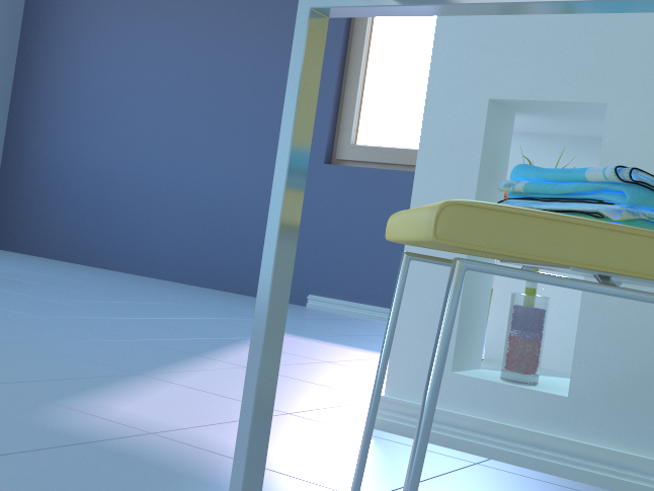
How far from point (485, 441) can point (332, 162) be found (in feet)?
10.1

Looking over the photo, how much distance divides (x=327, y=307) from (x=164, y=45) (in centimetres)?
187

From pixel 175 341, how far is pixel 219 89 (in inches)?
103

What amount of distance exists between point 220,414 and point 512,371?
52 cm

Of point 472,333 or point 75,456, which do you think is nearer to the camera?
point 75,456

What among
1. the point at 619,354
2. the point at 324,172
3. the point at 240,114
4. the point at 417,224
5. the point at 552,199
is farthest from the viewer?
the point at 240,114

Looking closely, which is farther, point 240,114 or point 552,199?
point 240,114

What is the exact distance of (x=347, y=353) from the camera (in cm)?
275

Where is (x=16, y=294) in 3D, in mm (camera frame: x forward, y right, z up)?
(3210, -1080, -169)

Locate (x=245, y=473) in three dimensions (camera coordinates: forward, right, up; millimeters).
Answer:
(829, -74, -208)

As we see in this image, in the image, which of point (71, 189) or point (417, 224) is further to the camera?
point (71, 189)

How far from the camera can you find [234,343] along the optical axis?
8.62 ft

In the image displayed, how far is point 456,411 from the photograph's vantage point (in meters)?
1.57

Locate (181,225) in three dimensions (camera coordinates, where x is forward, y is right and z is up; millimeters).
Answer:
(4952, -789, 111)

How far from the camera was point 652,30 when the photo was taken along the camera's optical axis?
56.3 inches

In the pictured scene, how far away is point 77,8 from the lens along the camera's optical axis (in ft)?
18.3

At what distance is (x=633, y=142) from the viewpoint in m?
1.43

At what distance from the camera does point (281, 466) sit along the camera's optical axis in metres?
1.30

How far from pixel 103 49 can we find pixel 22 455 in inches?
179

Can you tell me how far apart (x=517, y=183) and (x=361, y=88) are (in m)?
3.57

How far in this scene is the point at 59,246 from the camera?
5483mm

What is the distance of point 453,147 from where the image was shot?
1618mm

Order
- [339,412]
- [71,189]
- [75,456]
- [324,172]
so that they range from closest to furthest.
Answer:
1. [75,456]
2. [339,412]
3. [324,172]
4. [71,189]
